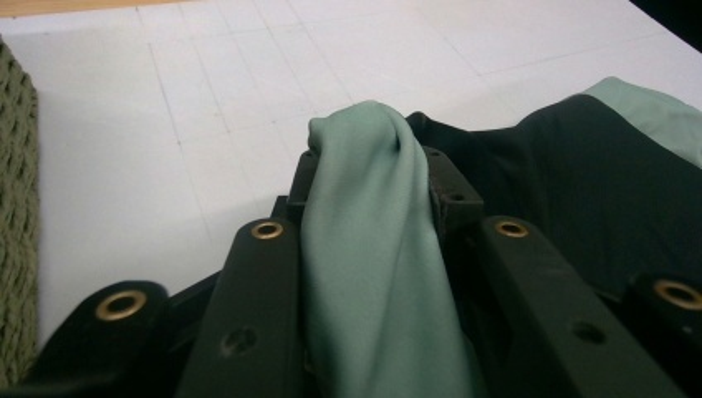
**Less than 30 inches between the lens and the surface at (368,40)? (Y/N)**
Y.

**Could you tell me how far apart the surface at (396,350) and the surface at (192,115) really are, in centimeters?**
21.4 centimeters.

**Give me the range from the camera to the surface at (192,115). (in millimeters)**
232 millimeters.

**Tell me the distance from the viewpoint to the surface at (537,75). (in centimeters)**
31.9 centimeters.

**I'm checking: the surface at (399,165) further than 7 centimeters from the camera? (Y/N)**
Y.

